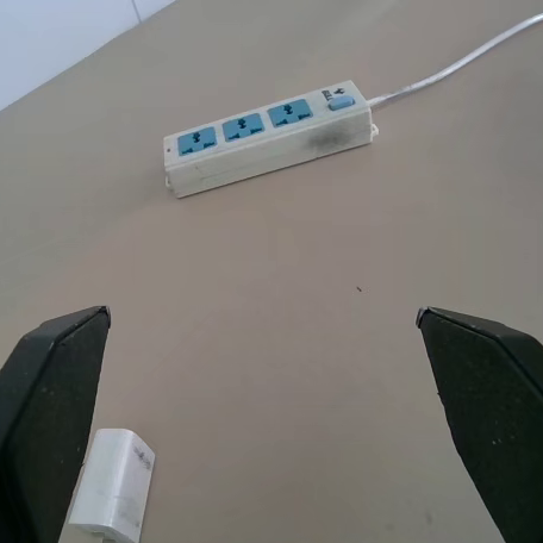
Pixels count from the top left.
Along its longest axis, how long is the strip? A rough figure will do.
That's around 0.17 m.
Need depth of the charger from the camera. A rough figure will do.
0.21 m from the camera.
Estimate how far from the lens the strip is. A rough figure will do.
Close to 0.38 m.
